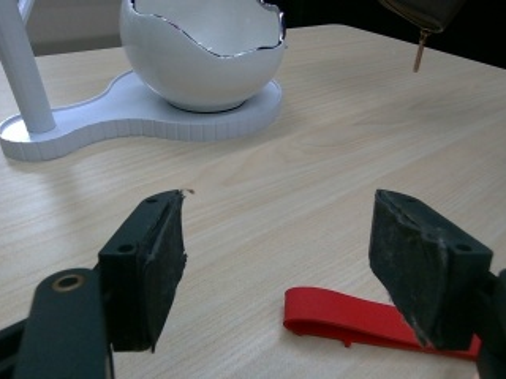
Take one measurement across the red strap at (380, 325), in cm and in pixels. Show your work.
Physical size ≈ 1.8 cm
Endpoints: (376, 345), (386, 305)
Size in pixels = √((386 − 376)² + (345 − 305)²) = 41 px
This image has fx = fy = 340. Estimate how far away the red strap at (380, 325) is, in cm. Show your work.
Depth = focal length × physical size / size in pixels = 340 × 1.8 / 41 = 14.9 cm
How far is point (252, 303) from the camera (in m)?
0.161
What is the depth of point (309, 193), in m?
0.233
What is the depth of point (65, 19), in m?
1.458
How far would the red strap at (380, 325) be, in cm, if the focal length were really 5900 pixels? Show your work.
Depth = focal length × physical size / size in pixels = 5900 × 1.8 / 41 = 259.0 cm
